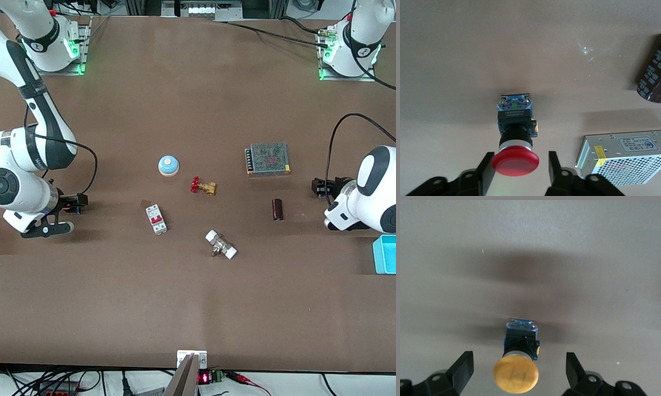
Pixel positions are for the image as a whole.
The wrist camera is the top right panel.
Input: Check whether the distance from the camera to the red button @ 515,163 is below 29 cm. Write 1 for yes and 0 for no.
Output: 1
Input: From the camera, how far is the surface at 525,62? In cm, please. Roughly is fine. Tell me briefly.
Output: Estimated at 15 cm.
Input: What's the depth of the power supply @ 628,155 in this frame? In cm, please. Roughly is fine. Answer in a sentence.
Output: It's 21 cm away.
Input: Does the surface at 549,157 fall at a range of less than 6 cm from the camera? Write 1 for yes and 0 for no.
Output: 0
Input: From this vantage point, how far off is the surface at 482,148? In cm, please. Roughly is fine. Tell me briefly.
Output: 24 cm.
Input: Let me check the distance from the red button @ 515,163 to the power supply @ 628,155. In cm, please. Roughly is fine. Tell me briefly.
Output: Roughly 17 cm.
